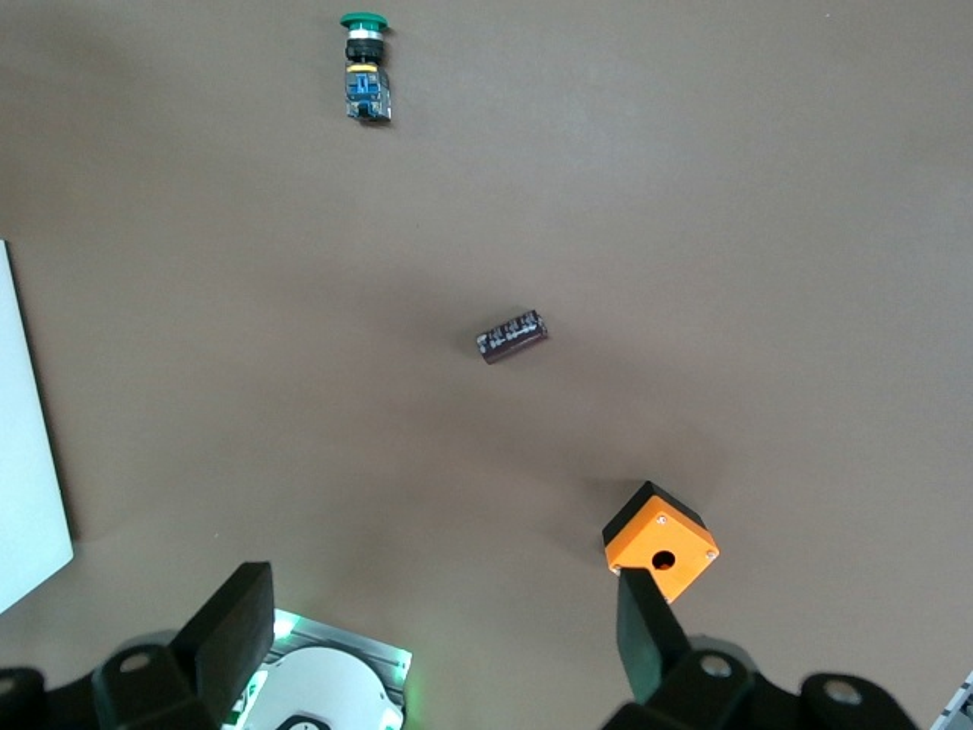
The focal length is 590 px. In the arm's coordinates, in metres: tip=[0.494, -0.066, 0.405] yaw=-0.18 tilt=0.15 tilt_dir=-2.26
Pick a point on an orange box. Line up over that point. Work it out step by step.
Orange box: pixel (660, 548)
Spot straight below the gripper: (505, 326)
Error right in the image ≈ 0.144 m
Error up in the image ≈ -0.200 m
Image right, in the arm's axes = (cos(yaw), sin(yaw)) = (cos(-0.18), sin(-0.18)) = (0.984, -0.179)
Image up, in the arm's axes = (-sin(yaw), cos(yaw)) = (0.179, 0.984)
Move = error right * image right + error up * image up = 0.144 * (0.984, -0.179) + (-0.200) * (0.179, 0.984) = (0.106, -0.223) m
Goal = tip + move = (0.494, -0.066) + (0.106, -0.223) = (0.600, -0.289) m
Distance to move = sqrt(0.106^2 + (-0.223)^2) = 0.247 m
Lined up before moving (within 0.02 m)? 0.247 >= 0.02, so no
